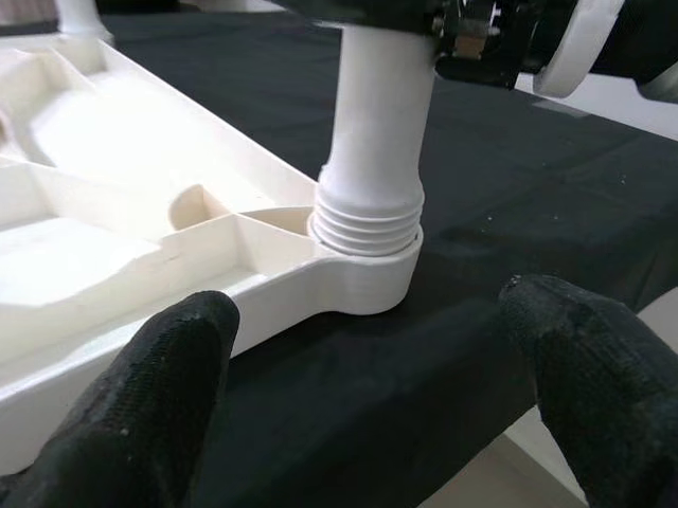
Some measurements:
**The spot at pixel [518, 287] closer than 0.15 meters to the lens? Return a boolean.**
True

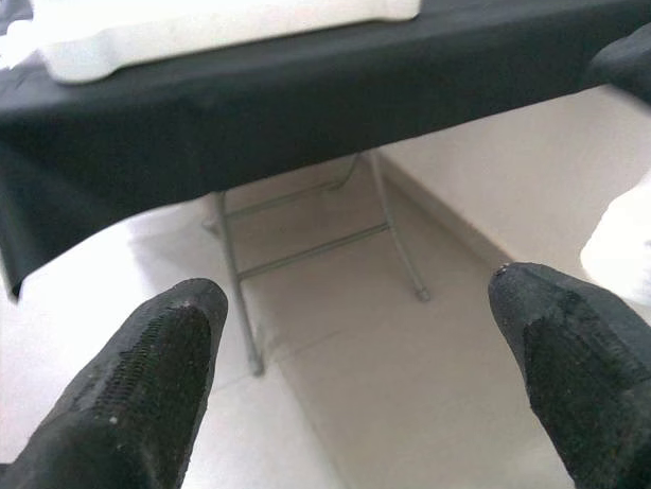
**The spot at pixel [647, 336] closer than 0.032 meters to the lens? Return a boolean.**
False

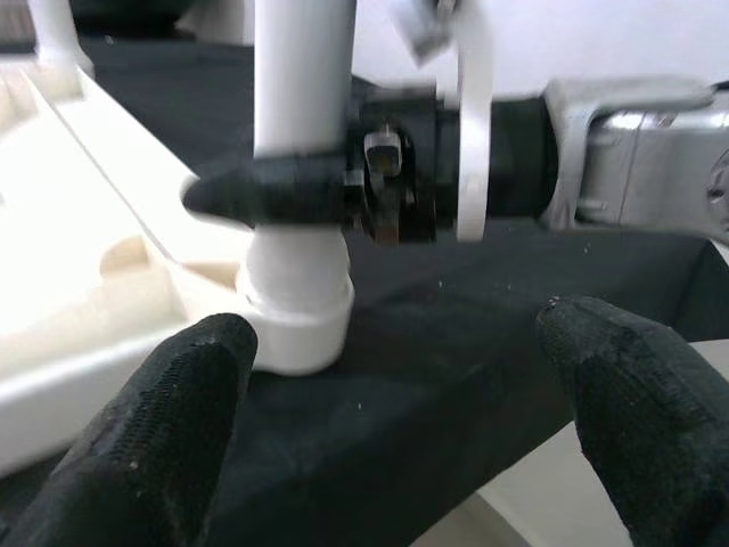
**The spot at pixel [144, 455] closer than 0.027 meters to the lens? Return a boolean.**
False

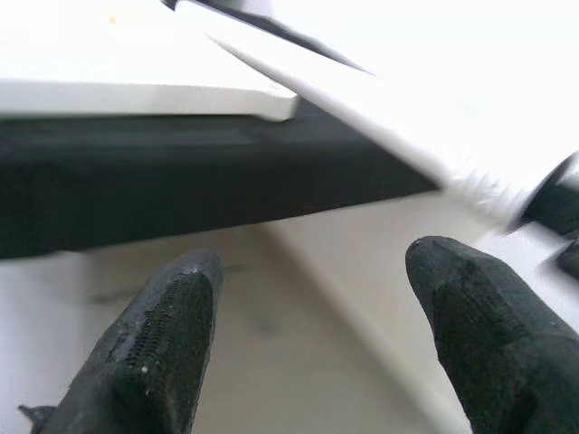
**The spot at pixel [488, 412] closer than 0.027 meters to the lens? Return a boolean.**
False

